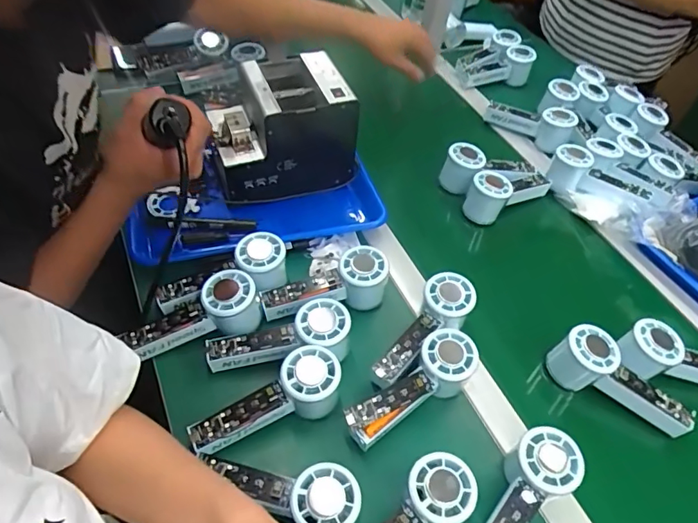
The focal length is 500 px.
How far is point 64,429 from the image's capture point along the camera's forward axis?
33.5cm

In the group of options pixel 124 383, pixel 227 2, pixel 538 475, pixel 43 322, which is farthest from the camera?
pixel 227 2

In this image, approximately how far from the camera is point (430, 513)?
414mm

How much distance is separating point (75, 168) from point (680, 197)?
845 mm

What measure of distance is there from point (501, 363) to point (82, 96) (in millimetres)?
767

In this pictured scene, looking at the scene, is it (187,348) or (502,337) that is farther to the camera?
(502,337)

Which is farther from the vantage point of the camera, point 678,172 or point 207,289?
point 678,172

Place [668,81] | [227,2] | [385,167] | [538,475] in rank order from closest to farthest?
[538,475]
[227,2]
[385,167]
[668,81]

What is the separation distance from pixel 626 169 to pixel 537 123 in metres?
0.164

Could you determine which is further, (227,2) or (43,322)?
(227,2)

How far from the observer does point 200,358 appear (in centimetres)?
54.0

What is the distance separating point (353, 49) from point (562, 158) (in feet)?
1.401

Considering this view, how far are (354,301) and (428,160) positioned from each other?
73.9cm

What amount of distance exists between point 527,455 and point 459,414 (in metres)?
0.088

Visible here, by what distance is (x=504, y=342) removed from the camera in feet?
2.940

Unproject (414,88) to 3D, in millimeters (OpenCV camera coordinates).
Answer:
(142, -371, 1067)

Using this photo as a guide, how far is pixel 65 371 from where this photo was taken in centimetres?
32.5

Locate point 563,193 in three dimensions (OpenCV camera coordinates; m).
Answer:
(0.339, -0.107, 0.783)

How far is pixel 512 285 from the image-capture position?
872 mm

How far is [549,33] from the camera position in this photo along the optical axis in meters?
1.243

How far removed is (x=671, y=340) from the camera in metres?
0.559

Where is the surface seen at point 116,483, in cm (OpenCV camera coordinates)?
(-16.1, 15.4, 34.4)

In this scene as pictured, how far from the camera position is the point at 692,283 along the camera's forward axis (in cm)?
68.3
